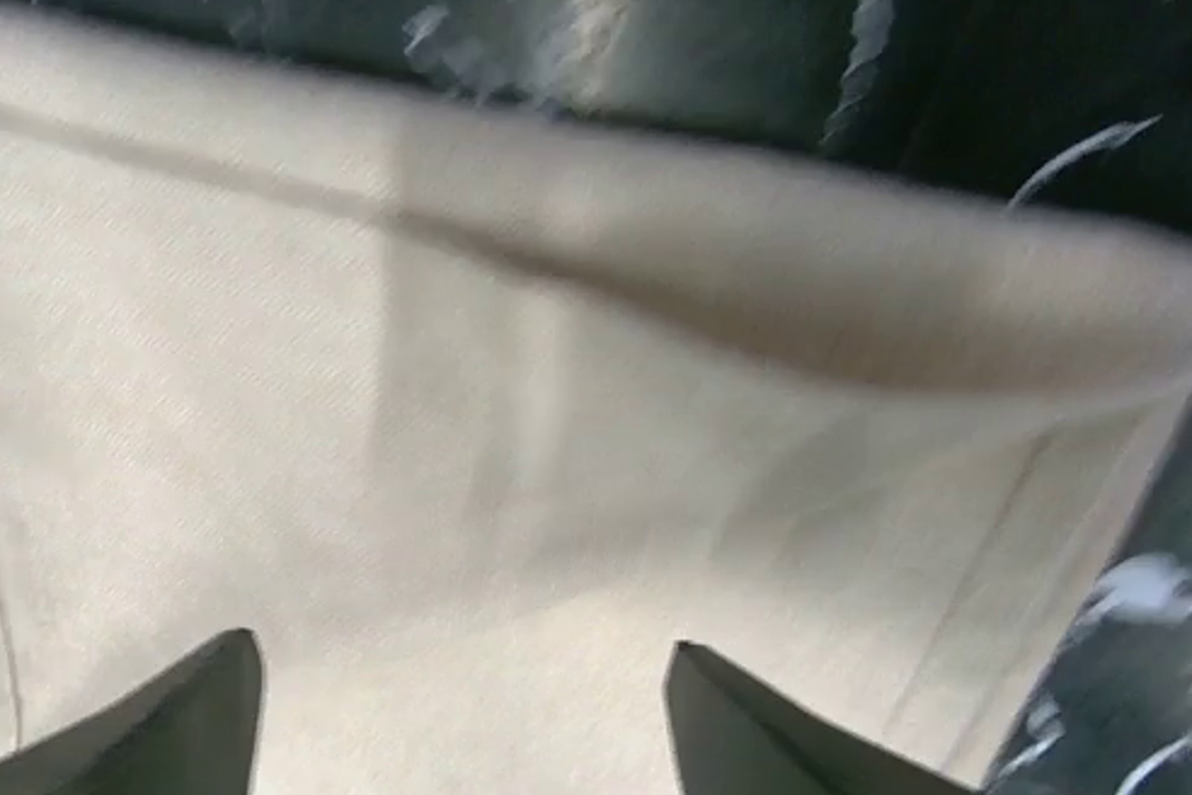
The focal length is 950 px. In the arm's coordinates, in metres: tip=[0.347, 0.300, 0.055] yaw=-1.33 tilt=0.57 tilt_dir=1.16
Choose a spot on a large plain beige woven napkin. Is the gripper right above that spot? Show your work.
Large plain beige woven napkin: at (480, 405)
Going straight down, the gripper lands at: (555, 540)
Error right in the image ≈ -0.014 m
Error up in the image ≈ 0.025 m
Image right, in the arm's axes = (cos(yaw), sin(yaw)) = (cos(-1.33), sin(-1.33)) = (0.238, -0.971)
Image up, in the arm's axes = (-sin(yaw), cos(yaw)) = (0.971, 0.238)
Move = error right × image right + error up × image up = -0.014 × (0.238, -0.971) + 0.025 × (0.971, 0.238) = (0.021, 0.020) m
Target = tip + move = (0.347, 0.300) + (0.021, 0.020) = (0.368, 0.320) m
Distance to move = √(0.021² + 0.020²) = 0.029 m
Lined up (within 0.02 m)? 0.029 ≥ 0.02, so no
